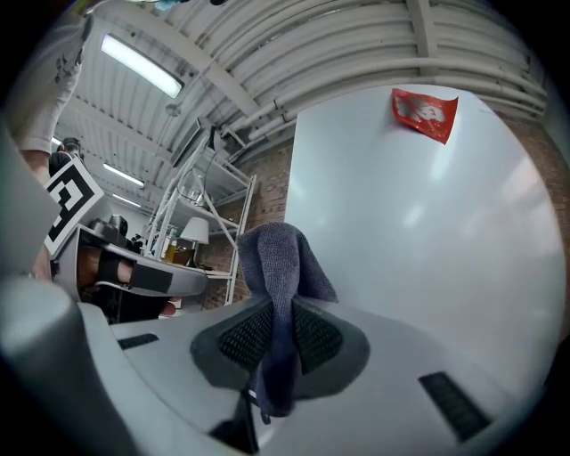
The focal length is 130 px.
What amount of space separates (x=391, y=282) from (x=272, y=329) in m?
0.123

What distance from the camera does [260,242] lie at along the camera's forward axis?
0.111 metres

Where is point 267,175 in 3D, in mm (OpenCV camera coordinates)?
(-170, -577, 1351)

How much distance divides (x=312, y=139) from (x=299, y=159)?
0.189 feet

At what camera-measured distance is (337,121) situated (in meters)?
0.220

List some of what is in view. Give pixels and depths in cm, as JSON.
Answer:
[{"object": "blue-grey cloth", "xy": [280, 263], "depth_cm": 10.4}]

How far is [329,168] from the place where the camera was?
0.197m

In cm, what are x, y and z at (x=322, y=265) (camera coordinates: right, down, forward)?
(4.7, 4.3, 15.8)

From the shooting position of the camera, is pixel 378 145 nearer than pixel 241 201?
Yes

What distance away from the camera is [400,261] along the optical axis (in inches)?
4.47

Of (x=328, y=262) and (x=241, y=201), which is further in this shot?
(x=241, y=201)

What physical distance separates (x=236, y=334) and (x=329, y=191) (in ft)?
0.624

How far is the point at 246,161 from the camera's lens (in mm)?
1749

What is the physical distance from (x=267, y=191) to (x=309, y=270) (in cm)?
123.5

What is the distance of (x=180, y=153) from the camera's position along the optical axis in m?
1.657

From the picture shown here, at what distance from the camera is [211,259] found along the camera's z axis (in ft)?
4.733

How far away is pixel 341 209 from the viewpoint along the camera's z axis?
6.58 inches

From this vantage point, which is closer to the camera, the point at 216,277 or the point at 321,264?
the point at 321,264
